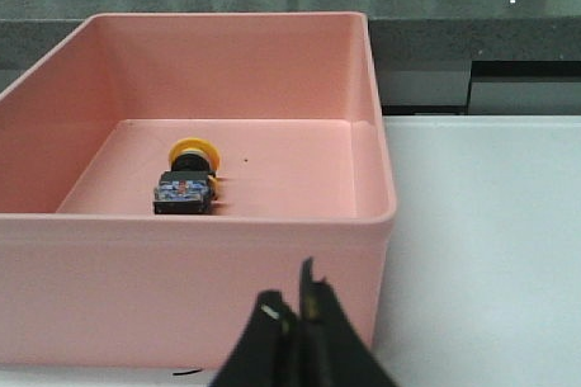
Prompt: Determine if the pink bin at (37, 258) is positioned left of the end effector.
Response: yes

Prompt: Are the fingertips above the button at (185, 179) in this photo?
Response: No.

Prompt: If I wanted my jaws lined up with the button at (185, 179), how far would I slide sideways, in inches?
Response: 2.9 inches to the left, roughly.

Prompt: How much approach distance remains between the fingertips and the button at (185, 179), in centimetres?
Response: That'd be 30.4 centimetres.

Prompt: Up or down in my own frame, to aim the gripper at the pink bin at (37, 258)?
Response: Move down.

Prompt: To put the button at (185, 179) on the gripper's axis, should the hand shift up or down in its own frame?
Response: Shift down.

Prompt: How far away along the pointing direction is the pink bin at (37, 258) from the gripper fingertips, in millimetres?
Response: Close to 155 millimetres.

